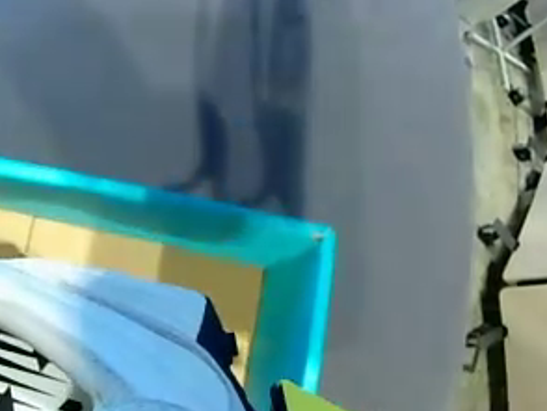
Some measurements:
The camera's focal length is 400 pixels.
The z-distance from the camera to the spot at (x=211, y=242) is 28.7 centimeters.
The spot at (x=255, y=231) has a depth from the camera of 22.5 centimeters.
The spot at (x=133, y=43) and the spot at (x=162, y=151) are 12.8 centimeters apart.
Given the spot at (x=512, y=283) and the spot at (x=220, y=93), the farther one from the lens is the spot at (x=512, y=283).
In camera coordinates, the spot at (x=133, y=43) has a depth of 36.5 centimeters.
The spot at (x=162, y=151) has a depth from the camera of 34.8 centimeters.
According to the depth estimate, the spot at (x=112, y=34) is 36.2 centimeters from the camera.
